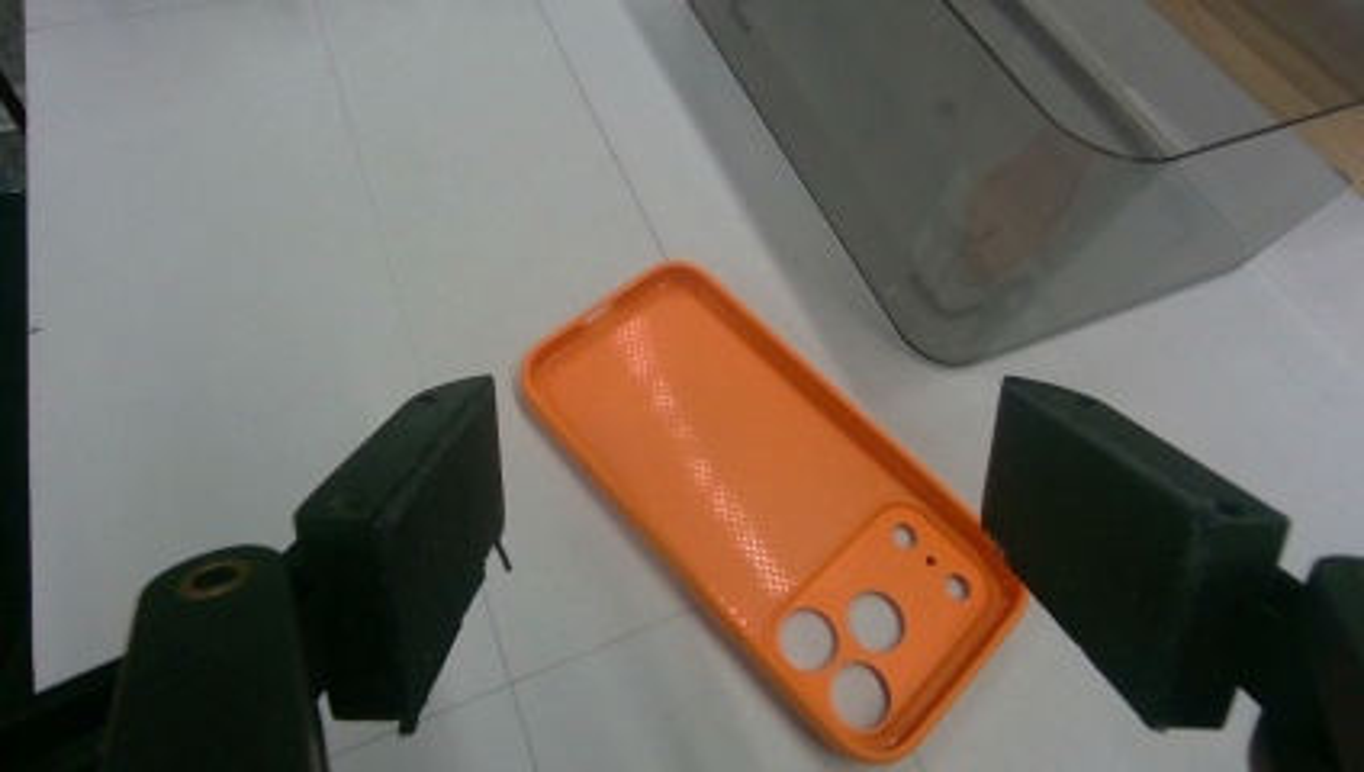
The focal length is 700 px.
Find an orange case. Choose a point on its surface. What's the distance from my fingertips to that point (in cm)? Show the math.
Where the fingertips would meet: at (736, 426), depth ≈ 11.2 cm
Orange case: at (780, 500), depth ≈ 21.4 cm
Forward = object depth − fingertip depth = 21.4 − 11.2 = 10.2 cm
Right of the fingertips ≈ 2.1 cm
Down from the fingertips ≈ 2.9 cm
Total distance = √(forward² + right² + down²) = √(10.2² + 2.1² + 2.9²) = 10.8 cm
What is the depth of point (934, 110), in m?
0.195
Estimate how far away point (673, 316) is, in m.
0.241
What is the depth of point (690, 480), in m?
0.214
